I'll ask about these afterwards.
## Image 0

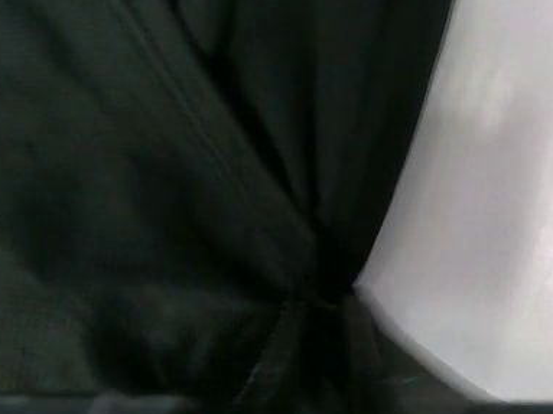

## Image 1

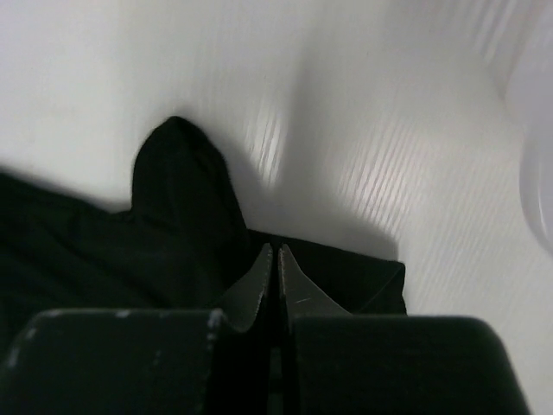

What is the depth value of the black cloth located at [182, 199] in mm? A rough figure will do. 206 mm.
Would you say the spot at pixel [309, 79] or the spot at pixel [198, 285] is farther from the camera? The spot at pixel [198, 285].
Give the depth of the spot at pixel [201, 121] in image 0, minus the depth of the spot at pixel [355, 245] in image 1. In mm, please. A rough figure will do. -56 mm.
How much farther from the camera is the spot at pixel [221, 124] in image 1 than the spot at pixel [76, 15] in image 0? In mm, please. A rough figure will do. 30 mm.
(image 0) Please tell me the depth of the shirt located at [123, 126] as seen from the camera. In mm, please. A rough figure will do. 159 mm.
